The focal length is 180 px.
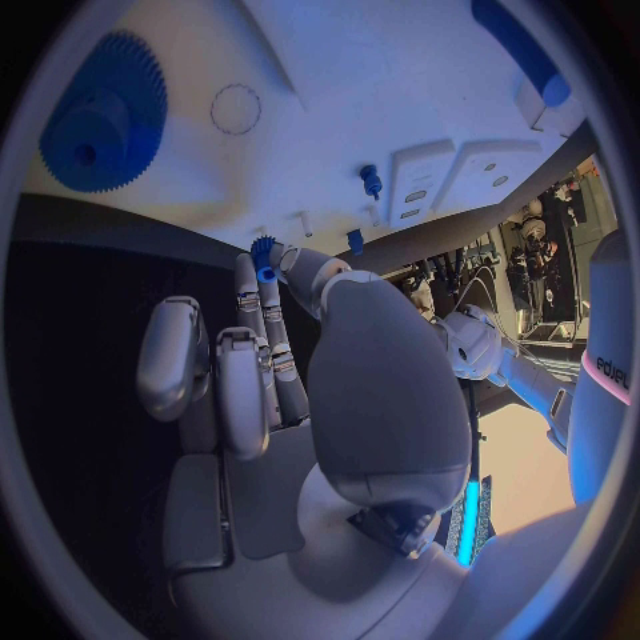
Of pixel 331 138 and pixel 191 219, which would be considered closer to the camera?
pixel 331 138

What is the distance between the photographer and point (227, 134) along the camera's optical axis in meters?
0.065

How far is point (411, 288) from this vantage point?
146.1cm

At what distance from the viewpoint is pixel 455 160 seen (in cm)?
10.6

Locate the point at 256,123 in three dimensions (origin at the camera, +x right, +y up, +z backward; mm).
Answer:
(-29, 78, -65)

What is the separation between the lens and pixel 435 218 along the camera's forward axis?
22.5cm

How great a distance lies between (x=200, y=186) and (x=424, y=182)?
178mm

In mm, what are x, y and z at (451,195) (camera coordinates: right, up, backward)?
(154, 113, -150)

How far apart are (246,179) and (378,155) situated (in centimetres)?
9.4

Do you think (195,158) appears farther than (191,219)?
No

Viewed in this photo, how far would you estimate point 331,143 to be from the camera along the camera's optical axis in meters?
0.090

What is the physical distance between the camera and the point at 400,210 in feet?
0.570

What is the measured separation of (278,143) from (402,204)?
0.141 metres

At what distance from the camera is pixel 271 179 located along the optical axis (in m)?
0.106

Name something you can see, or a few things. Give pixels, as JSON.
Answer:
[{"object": "bigger blue gear", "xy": [103, 118]}]

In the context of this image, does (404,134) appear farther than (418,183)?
No

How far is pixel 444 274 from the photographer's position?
2.091 feet

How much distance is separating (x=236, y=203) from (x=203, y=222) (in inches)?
1.23
